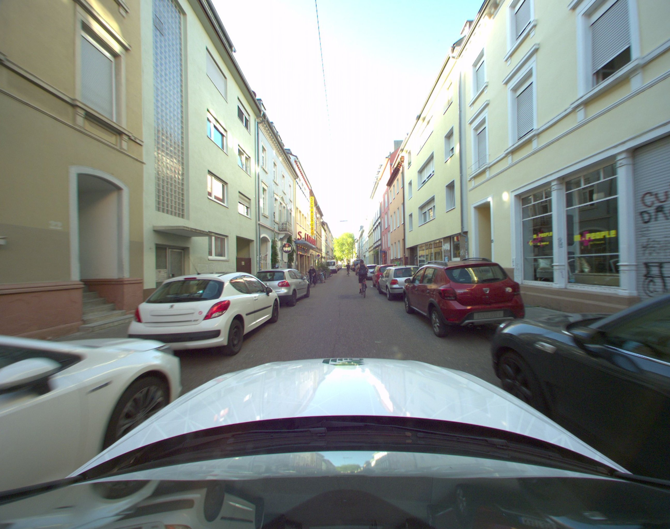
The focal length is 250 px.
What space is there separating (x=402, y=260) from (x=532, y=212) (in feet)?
48.9

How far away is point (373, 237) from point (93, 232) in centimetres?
4624

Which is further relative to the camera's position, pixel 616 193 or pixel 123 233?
pixel 123 233

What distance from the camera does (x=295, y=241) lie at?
30315mm

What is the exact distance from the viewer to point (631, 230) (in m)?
5.26

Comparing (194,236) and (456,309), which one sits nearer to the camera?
(456,309)

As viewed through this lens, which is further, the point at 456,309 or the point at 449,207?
the point at 449,207

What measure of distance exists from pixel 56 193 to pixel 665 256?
12213 millimetres

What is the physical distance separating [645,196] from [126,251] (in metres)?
12.3

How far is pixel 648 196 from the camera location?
494cm

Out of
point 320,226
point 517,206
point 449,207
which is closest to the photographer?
point 517,206

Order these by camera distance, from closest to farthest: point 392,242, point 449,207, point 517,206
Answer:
point 517,206 → point 449,207 → point 392,242

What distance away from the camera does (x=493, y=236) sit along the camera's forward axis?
9771 millimetres

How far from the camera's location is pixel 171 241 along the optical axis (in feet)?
29.0

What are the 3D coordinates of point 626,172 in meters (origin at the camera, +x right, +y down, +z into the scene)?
(6.05, -1.88, 5.28)

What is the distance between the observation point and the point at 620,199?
532cm

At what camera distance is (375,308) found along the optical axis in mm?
8839

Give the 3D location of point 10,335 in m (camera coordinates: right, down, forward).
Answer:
(-1.89, 0.41, 1.44)

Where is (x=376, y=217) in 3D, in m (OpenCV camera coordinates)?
(6.82, -8.44, 46.90)

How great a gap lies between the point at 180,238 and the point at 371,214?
47.2 meters

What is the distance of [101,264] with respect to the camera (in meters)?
6.96

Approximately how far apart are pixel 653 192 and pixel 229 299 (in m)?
8.31

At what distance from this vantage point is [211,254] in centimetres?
1201
